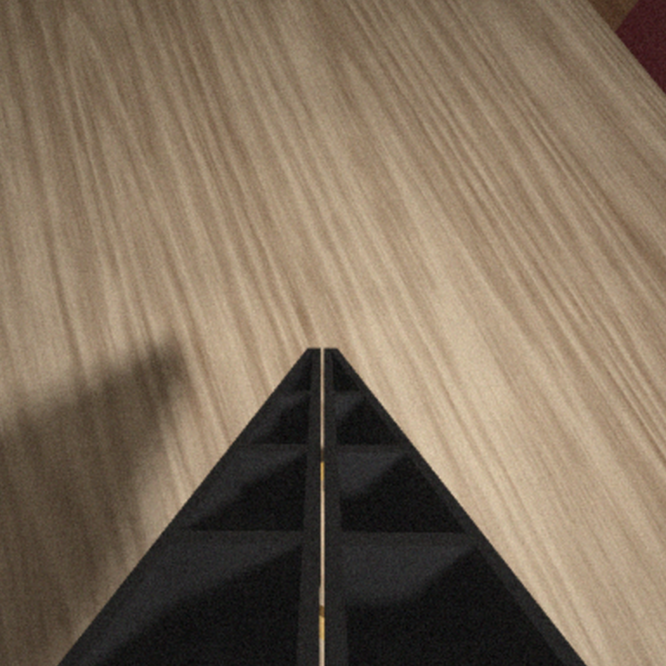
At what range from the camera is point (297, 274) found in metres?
0.370

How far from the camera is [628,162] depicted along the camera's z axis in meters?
0.449

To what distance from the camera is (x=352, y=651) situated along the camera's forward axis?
0.078 m

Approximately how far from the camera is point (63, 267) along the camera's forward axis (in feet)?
1.140

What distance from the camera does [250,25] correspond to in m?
0.449

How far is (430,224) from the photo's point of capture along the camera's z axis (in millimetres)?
400

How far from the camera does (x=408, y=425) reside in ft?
1.128

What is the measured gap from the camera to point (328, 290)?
1.211 ft

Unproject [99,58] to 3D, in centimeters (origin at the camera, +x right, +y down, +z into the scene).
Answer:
(-20.8, -24.5, 41.4)

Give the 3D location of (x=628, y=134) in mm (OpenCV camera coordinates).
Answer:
(274, -187, 461)

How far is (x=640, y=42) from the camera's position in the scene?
5.814ft
